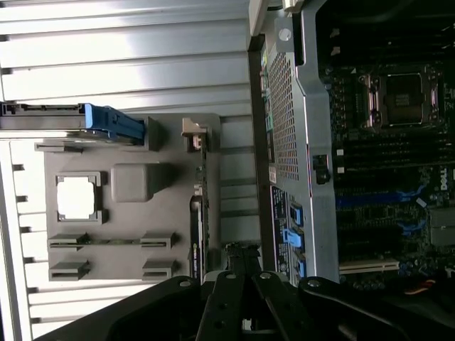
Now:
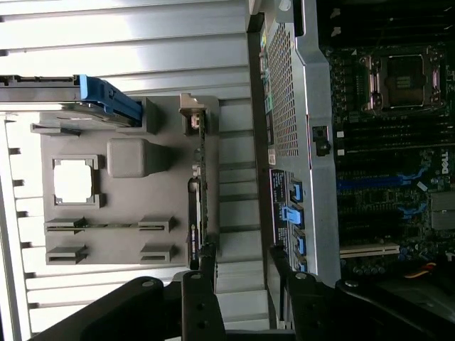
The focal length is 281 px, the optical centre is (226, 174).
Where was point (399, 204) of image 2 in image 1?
[399, 220]
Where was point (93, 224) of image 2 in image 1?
[95, 240]
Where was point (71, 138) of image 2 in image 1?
[74, 155]
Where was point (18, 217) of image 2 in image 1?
[21, 233]
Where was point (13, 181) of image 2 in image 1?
[17, 197]
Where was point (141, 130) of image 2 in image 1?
[143, 148]
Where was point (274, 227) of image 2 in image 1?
[275, 243]
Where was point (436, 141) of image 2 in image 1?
[434, 158]
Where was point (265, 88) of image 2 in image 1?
[266, 106]
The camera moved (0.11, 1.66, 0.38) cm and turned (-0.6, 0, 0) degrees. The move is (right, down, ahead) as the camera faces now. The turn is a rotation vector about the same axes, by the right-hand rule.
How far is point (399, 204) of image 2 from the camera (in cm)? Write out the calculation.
Same point in image 1: (399, 220)
Lens distortion: small
Corrected for the turn = (399, 220) rotated by (0.6, 0, 0) degrees = (399, 217)
Shift in y = 217 - 204 = 13 px
Pixels from centre = 217 - 174 = 43 px
Depth = (focal length × move down - pixels from centre × move ahead) / shift = (281 × 1.66 - 43 × 0.38) / 13 = (466.46 - 16.34) / 13 = 450.12 / 13 = 34.6 cm
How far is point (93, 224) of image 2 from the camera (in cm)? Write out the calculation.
Same point in image 1: (95, 240)
Lens distortion: small
Corrected for the turn = (95, 240) rotated by (0.6, 0, 0) degrees = (95, 237)
Shift in y = 237 - 224 = 13 px
Pixels from centre = 237 - 174 = 63 px
Depth = (focal length × move down - pixels from centre × move ahead) / shift = (281 × 1.66 - 63 × 0.38) / 13 = (466.46 - 23.94) / 13 = 442.52 / 13 = 34.0 cm
